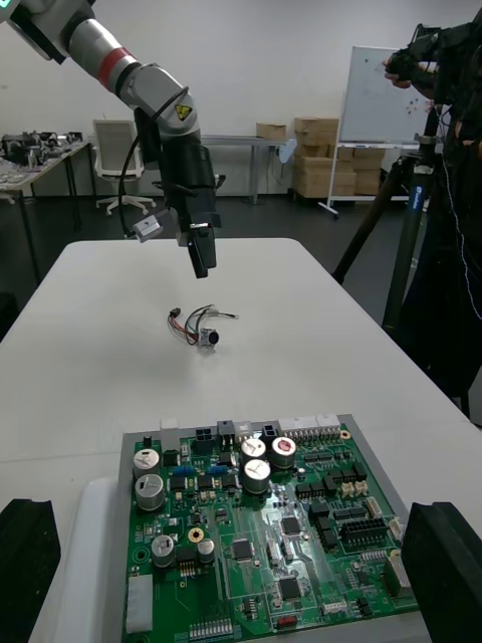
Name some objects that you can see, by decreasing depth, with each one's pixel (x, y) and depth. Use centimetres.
cardboard box: [368, 182]; 500.0 cm
cardboard box: [301, 150]; 496.5 cm
cardboard box: [313, 184]; 491.9 cm
cardboard box: [369, 164]; 488.6 cm
cardboard box: [326, 138]; 487.0 cm
cardboard box: [265, 131]; 482.6 cm
cardboard box: [365, 153]; 481.0 cm
cardboard box: [308, 164]; 479.4 cm
cardboard box: [301, 125]; 479.1 cm
cardboard box: [344, 154]; 478.4 cm
whiteboard: [376, 111]; 426.2 cm
white office chair: [114, 139]; 413.6 cm
black tripod: [420, 166]; 100.9 cm
small motor with wires: [192, 331]; 74.8 cm
white plastic part: [328, 420]; 31.7 cm
white plastic part: [310, 422]; 31.6 cm
white plastic part: [169, 434]; 29.0 cm
green circuit board: [319, 548]; 23.6 cm
white plastic part: [339, 607]; 20.5 cm
white plastic part: [140, 592]; 20.4 cm

